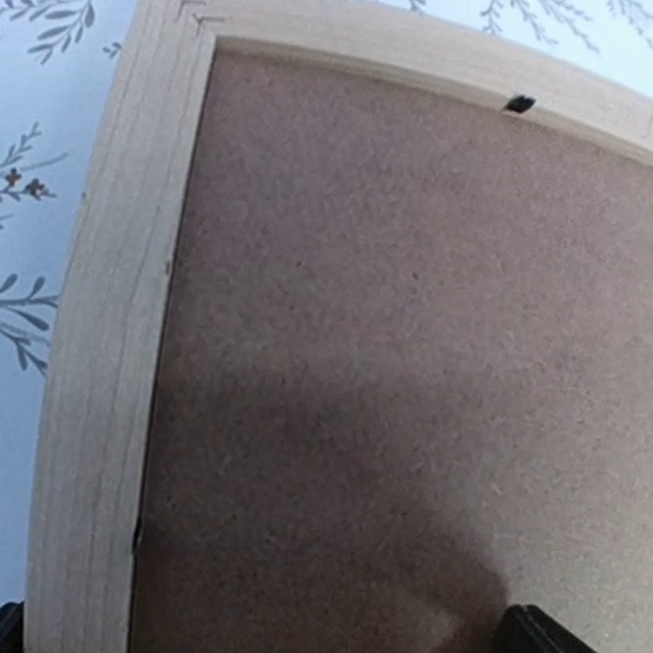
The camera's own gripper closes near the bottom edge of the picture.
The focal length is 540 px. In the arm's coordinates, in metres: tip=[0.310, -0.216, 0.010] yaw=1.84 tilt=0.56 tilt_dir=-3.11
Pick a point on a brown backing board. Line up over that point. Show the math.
Brown backing board: at (473, 364)
Where the gripper would land: (273, 644)
Error right in the image ≈ 0.037 m
Error up in the image ≈ 0.053 m
Image right, in the arm's axes = (cos(yaw), sin(yaw)) = (cos(1.84), sin(1.84)) = (-0.266, 0.964)
Image up, in the arm's axes = (-sin(yaw), cos(yaw)) = (-0.964, -0.266)
Move = error right * image right + error up * image up = 0.037 * (-0.266, 0.964) + 0.053 * (-0.964, -0.266) = (-0.061, 0.022) m
Goal = tip + move = (0.310, -0.216) + (-0.061, 0.022) = (0.249, -0.194) m
Length of the move = sqrt((-0.061)^2 + 0.022^2) = 0.065 m
Lined up already (within 0.02 m)? 0.065 >= 0.02, so no
